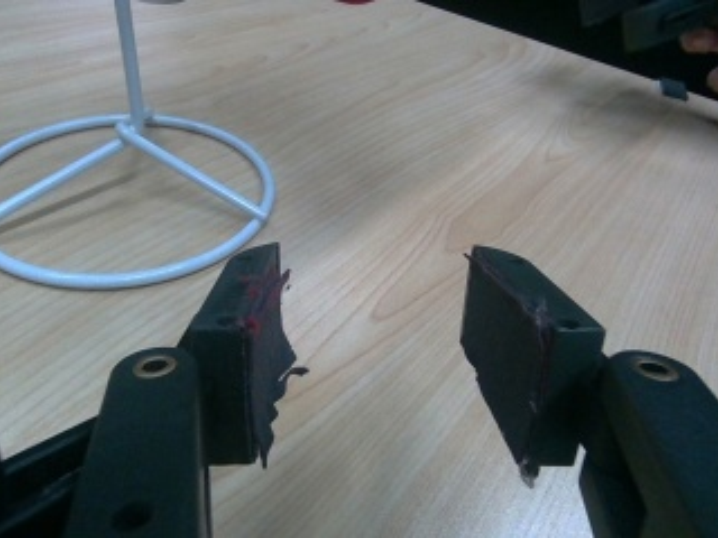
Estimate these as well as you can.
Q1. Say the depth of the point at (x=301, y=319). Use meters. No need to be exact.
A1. 0.18

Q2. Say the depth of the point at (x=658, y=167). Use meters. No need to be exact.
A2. 0.33

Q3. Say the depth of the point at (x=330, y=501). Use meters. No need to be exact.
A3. 0.14

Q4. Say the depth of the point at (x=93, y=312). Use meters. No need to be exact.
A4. 0.17

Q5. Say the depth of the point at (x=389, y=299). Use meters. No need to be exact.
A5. 0.20

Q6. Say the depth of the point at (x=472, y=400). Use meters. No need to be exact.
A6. 0.17

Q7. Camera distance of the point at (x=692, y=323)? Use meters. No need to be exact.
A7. 0.22

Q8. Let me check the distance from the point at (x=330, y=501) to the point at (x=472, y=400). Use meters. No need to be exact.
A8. 0.06

